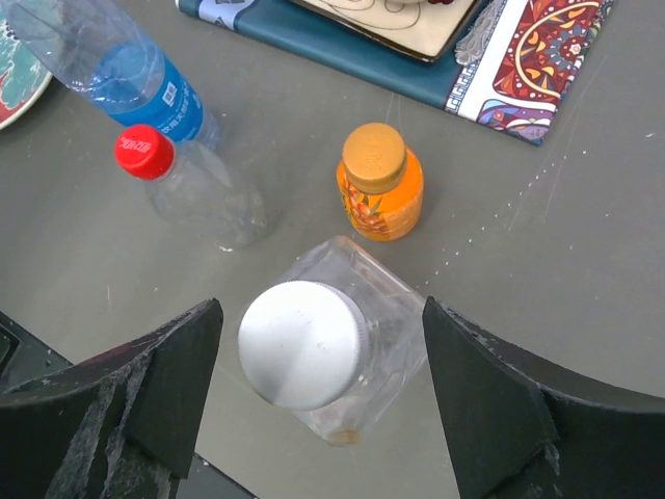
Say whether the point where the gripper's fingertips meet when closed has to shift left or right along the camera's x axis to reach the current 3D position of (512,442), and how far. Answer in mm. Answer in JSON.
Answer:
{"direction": "right", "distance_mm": 39}

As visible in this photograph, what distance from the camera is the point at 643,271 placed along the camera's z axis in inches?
12.41

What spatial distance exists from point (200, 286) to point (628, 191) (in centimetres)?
37.7

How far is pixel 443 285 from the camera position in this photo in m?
0.341

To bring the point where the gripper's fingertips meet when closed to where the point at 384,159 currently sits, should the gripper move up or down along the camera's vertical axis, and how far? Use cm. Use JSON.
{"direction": "up", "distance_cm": 7.6}

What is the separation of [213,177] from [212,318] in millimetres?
166

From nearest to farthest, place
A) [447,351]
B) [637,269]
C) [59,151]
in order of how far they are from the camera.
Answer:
[447,351] < [637,269] < [59,151]

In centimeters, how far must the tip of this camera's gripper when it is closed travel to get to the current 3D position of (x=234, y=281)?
24.2

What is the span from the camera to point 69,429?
0.061 metres

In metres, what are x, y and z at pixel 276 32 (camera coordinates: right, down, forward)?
(-0.056, -0.221, 0.405)

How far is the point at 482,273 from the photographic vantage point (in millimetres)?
337

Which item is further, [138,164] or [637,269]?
[637,269]

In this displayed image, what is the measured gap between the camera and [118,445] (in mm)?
76

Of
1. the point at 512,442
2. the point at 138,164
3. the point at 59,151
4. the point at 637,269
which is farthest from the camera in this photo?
the point at 59,151

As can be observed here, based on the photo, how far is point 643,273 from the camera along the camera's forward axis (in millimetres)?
315

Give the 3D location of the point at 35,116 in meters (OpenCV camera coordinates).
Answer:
(-0.334, -0.153, 0.453)

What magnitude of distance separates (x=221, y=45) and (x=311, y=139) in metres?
0.153

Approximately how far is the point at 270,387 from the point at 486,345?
63 mm

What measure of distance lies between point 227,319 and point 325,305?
266mm

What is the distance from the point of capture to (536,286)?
32.7 cm

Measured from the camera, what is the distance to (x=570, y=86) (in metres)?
0.352

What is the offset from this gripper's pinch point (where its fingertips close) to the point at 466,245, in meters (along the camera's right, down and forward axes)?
(0.116, -0.026, 0.194)

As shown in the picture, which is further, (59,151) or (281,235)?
(59,151)

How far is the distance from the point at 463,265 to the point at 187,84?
277mm

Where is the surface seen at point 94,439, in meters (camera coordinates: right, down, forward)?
(-0.040, 0.031, 0.068)

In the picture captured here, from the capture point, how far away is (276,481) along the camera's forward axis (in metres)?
0.335
